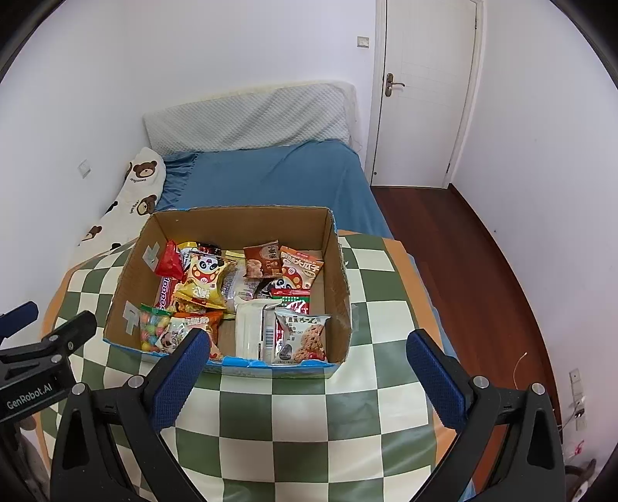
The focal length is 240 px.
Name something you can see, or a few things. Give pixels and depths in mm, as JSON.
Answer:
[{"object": "white wafer pack", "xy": [249, 328], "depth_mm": 309}, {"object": "oat cookie pack", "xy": [301, 338], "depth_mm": 302}, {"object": "yellow panda bag", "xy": [204, 276], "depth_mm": 340}, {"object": "open cardboard box", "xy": [340, 278], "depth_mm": 307}, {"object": "green-and-white checkered table", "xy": [317, 416], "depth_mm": 282}, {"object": "white door", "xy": [425, 92], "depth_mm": 1288}]

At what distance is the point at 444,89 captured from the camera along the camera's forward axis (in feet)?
4.064

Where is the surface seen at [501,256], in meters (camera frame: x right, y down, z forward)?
(1.499, -0.044, 1.412)

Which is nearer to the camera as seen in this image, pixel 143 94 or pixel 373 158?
pixel 143 94

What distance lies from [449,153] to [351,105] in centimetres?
103.2

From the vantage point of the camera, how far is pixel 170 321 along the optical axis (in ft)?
0.971

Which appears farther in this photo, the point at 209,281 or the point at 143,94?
the point at 143,94

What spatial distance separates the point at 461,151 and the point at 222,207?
218.6 cm

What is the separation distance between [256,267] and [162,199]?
1179 mm

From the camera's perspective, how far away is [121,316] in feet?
0.891

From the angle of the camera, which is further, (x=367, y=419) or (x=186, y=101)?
(x=186, y=101)

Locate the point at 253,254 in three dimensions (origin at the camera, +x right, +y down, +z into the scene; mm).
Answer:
(-95, -13, 397)

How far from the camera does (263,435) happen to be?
0.262m

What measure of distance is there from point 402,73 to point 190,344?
1877 mm

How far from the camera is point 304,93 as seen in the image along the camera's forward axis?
127.7 centimetres

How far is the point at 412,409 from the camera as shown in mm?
283

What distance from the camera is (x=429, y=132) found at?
1.567m

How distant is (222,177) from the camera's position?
4.187 feet
